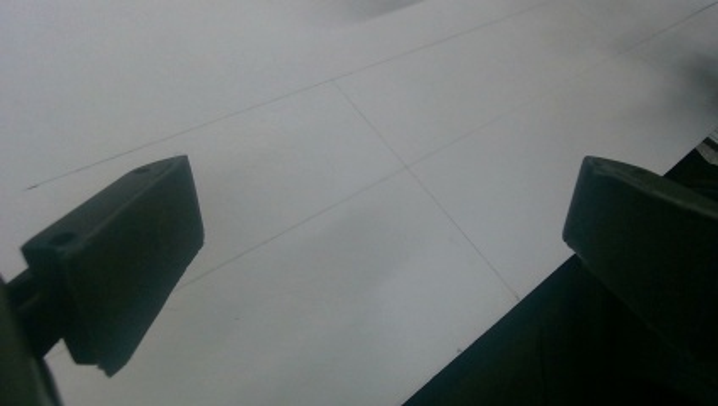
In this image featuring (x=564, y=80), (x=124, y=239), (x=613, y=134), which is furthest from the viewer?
(x=564, y=80)

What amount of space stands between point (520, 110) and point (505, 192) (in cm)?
8.7

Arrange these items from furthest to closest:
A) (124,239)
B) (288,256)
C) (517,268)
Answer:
(517,268) > (288,256) > (124,239)

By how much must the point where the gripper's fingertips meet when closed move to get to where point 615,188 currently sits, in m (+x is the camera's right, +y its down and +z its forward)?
(0.046, 0.002, -0.035)

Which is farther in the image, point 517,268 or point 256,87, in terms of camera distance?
point 256,87

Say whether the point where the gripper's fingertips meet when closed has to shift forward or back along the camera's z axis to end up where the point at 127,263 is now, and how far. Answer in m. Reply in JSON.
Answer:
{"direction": "back", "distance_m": 0.044}

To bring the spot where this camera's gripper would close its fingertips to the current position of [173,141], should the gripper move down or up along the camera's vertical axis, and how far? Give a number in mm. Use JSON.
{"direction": "up", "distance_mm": 34}

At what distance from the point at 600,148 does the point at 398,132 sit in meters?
0.17

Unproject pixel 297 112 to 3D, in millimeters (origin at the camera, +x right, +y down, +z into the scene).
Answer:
(-43, -64, 257)

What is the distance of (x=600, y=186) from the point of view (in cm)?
7.6

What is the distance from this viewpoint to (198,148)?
0.23m

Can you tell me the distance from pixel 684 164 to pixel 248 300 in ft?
1.17

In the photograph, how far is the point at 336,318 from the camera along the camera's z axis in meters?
0.19

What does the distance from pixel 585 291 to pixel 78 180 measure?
12.15 inches

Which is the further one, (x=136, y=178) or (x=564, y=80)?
(x=564, y=80)

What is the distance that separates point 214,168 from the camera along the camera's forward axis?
0.22 metres

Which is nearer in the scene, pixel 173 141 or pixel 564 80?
pixel 173 141

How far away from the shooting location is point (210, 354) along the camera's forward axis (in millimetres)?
173

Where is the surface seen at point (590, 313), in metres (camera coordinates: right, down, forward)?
(0.141, 0.068, 0.223)

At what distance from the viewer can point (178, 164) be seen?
0.08 metres

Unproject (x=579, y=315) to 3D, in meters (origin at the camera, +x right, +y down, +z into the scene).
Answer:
(0.134, 0.068, 0.221)

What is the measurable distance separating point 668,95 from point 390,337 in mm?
358

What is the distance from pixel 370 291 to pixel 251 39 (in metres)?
0.22

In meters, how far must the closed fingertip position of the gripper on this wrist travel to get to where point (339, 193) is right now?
0.12

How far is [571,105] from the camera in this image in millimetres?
312

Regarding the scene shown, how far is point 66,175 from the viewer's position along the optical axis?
20.6cm

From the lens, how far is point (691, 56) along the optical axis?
38.5cm
